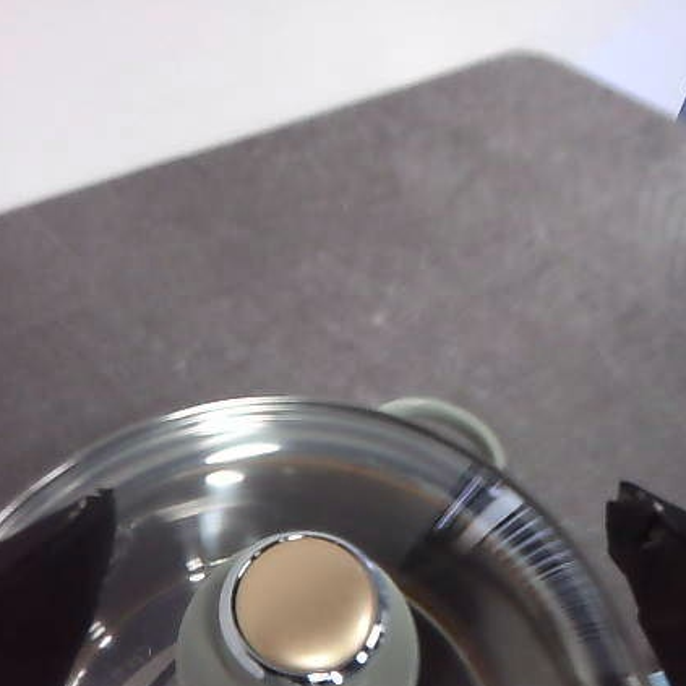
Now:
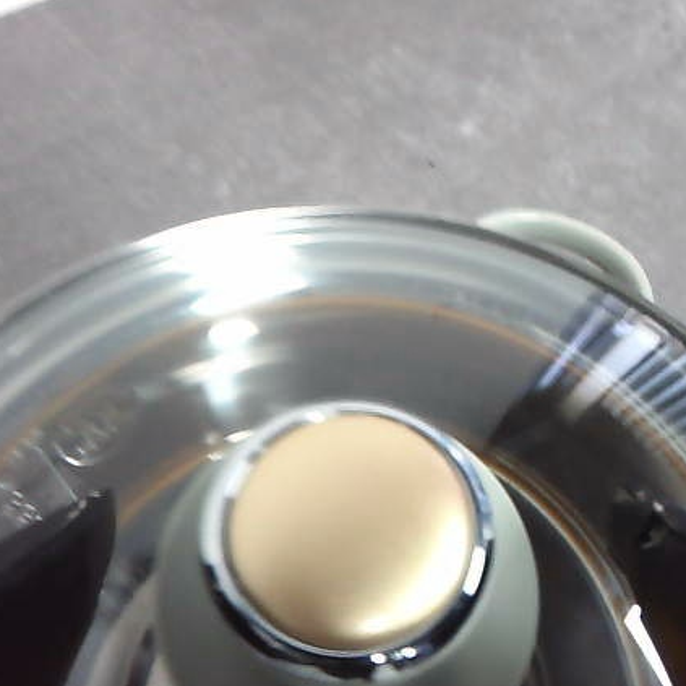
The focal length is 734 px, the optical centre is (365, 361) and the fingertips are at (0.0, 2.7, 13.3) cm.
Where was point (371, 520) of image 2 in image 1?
[318, 600]
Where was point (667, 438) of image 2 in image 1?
[526, 577]
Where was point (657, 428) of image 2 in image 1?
[520, 569]
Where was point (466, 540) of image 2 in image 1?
[372, 614]
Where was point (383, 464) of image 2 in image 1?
[326, 568]
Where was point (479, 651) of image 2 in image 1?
[377, 685]
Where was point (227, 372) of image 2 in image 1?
[207, 512]
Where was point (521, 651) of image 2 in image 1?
out of view
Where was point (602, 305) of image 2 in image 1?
[479, 474]
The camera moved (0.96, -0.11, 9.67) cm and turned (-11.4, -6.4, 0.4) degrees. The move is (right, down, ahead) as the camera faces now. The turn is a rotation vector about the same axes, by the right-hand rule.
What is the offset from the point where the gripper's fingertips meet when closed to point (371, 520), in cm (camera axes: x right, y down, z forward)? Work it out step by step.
Same point in image 1: (318, 600)
Lens distortion: small
Without the rotation = (318, 600) rotated by (11.4, 6.4, -0.4) degrees = (402, 446)
Parallax in y = 446 - 520 = -74 px
Pixels from centre = 446 - 361 = 85 px
Depth = (focal length * move down - pixels from centre * move ahead) / parallax = (734 * (-0.11) - 85 * 9.67) / (-74) = (-80.74 - 821.95) / (-74) = -902.69 / (-74) = 12.2 cm
Right of the camera = (x - centre x) * depth / focal length = (371 - 365) * 12.2 / 734 = 0.1 cm
Down from the camera = (y - centre y) * depth / focal length = (520 - 361) * 12.2 / 734 = 2.6 cm
Offset = (right, down, depth) - fingertips = (0.1, 2.6, 12.2) - (0.0, 2.7, 13.3) = (0.1, -0.1, -1.1) cm
Is that point where the fingertips would close? yes
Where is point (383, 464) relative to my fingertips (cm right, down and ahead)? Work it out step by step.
Same point in image 1: (326, 568)
Lens distortion: small
Without the rotation = (326, 568) rotated by (11.4, 6.4, -0.4) degrees = (409, 417)
Parallax in y = 417 - 464 = -47 px
Pixels from centre = 417 - 361 = 56 px
Depth = (focal length * move down - pixels from centre * move ahead) / parallax = (734 * (-0.11) - 56 * 9.67) / (-47) = (-80.74 - 541.52) / (-47) = -622.26 / (-47) = 13.2 cm
Right of the camera = (x - centre x) * depth / focal length = (383 - 365) * 13.2 / 734 = 0.3 cm
Down from the camera = (y - centre y) * depth / focal length = (464 - 361) * 13.2 / 734 = 1.9 cm
Offset = (right, down, depth) - fingertips = (0.3, 1.9, 13.2) - (0.0, 2.7, 13.3) = (0.3, -0.8, -0.1) cm
Is that point where the fingertips would close? yes
